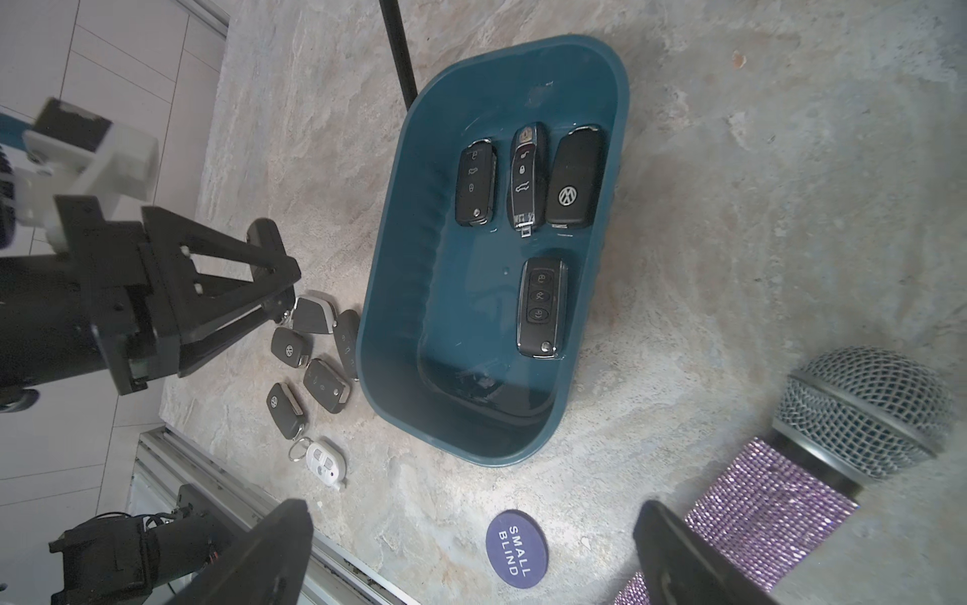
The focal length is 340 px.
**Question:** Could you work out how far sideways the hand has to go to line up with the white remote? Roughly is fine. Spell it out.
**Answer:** Sixteen centimetres left

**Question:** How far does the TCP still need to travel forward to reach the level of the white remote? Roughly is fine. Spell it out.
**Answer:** Nineteen centimetres

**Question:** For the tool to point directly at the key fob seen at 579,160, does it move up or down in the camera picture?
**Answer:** Up

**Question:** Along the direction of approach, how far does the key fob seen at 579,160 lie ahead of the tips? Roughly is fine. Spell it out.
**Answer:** Twenty centimetres

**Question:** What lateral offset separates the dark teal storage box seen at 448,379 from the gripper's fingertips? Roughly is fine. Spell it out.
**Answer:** Two centimetres left

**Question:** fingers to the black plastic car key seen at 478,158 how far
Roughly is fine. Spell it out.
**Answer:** Twenty-six centimetres

